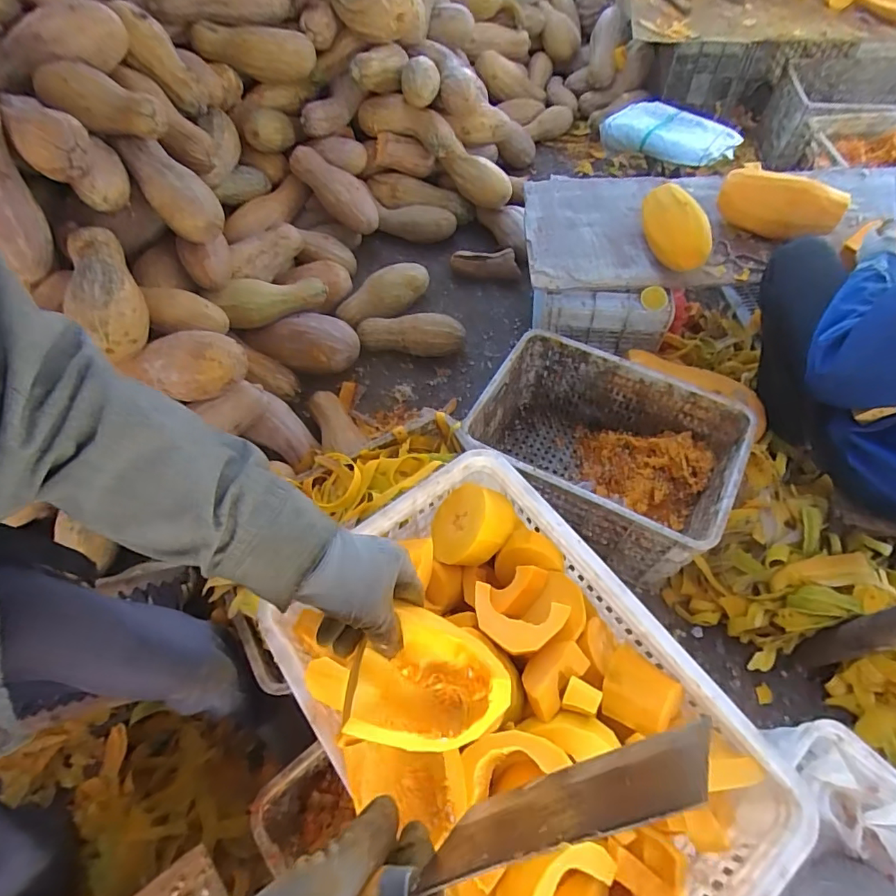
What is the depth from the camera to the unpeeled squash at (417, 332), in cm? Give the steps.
Opposite edges: (357, 335), (465, 335)
Physical size parallel to the image plane ~ 32.3 cm
Apparent size = 465 - 357 = 108 px
Focal length ~ 490 px
Distance from the camera = focal length * physical size / apparent size = 490 * 32.3 / 108 = 146.5 cm
